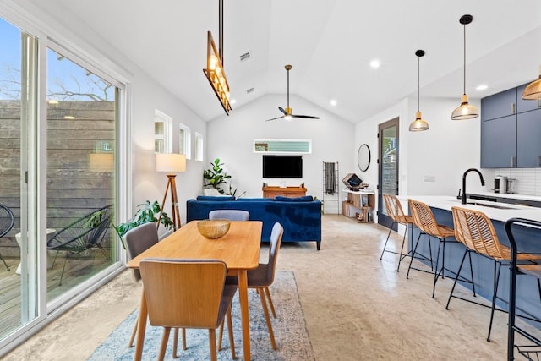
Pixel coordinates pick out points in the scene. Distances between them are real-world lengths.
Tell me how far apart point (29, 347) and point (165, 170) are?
92.7 inches

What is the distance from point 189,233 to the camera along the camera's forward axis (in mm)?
2266

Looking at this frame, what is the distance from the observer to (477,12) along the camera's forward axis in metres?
2.92

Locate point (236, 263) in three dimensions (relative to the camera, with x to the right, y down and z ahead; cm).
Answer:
(-19, 45, 152)

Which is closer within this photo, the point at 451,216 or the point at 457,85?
the point at 451,216

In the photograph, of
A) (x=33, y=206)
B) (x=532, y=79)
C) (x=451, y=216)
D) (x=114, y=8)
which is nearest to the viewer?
(x=33, y=206)

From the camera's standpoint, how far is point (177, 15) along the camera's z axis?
9.91 ft

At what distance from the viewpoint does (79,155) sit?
2625mm

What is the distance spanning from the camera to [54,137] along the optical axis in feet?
7.61

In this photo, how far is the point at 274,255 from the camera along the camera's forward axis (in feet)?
6.15

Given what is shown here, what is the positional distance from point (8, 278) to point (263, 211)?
290 cm

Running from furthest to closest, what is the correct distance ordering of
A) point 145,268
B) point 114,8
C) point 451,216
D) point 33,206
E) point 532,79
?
point 532,79, point 451,216, point 114,8, point 33,206, point 145,268

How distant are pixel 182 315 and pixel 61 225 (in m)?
1.76

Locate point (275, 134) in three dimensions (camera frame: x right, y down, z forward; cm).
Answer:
(16, -135, 807)

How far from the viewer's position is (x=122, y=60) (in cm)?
318

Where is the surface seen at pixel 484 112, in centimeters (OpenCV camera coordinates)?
(391, -123, 505)

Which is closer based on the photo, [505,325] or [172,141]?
[505,325]

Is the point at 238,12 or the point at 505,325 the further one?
the point at 238,12

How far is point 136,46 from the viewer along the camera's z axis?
3145 millimetres

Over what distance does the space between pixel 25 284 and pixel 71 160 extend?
1.07 meters

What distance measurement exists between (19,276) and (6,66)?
57.4 inches

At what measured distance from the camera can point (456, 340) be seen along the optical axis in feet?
6.55

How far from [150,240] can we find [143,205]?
1.56 metres
